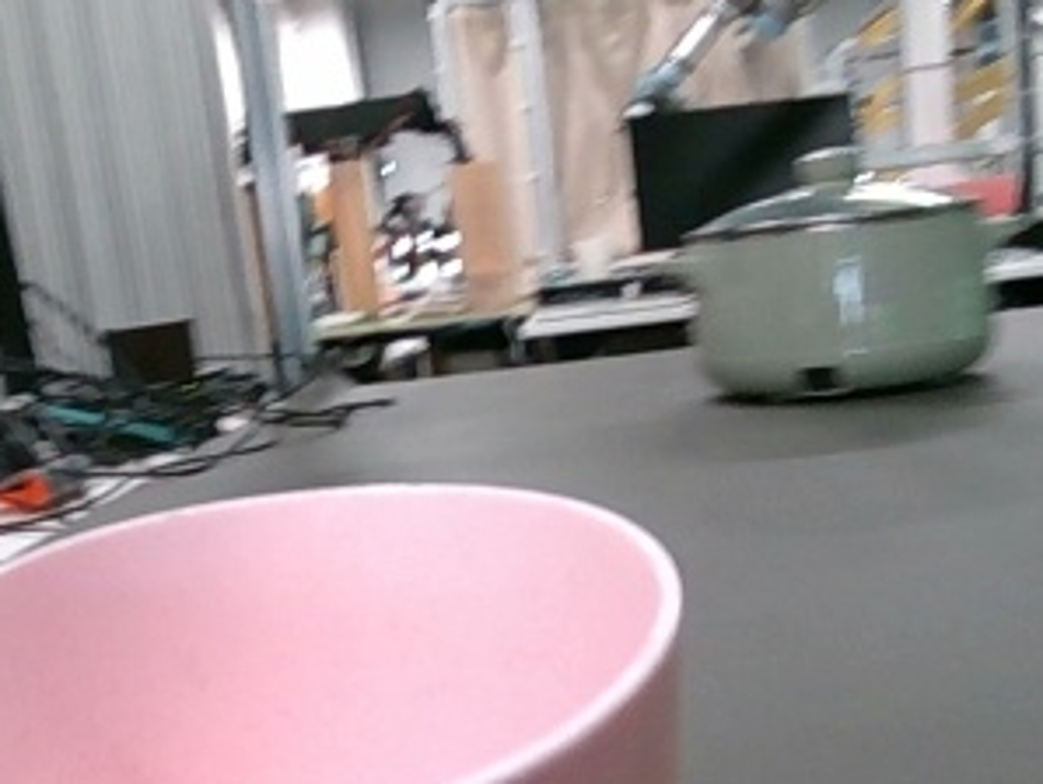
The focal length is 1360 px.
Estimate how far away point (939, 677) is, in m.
0.431
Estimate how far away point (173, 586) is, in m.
0.140
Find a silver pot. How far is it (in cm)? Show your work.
Location: (841, 281)
Edge pixels: (684, 273), (985, 273)
Span in pixels = 985 - 684 = 301 px
Physical span ≈ 23.3 cm
Depth = focal length × physical span / span in pixels = 1360 × 23.3 / 301 = 105.3 cm
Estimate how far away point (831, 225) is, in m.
1.016
